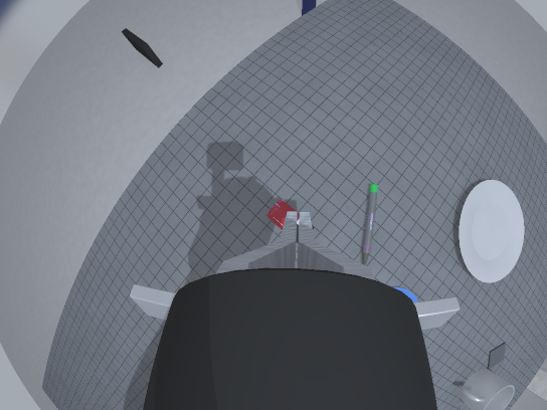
please estimate depth for the plate located at (491, 231) 13.7 in
how much further does the gripper need to advance to be level with the marker located at (369, 222) 6.6 in
Verify: TCP axis passes within 2 in of the battery located at (281, 213). No
Euclidean distance, fingertips → the surface at (305, 139)? 10.9 in
3.8 in forward along the gripper axis — would that still leave it short of the battery located at (281, 213)? Yes
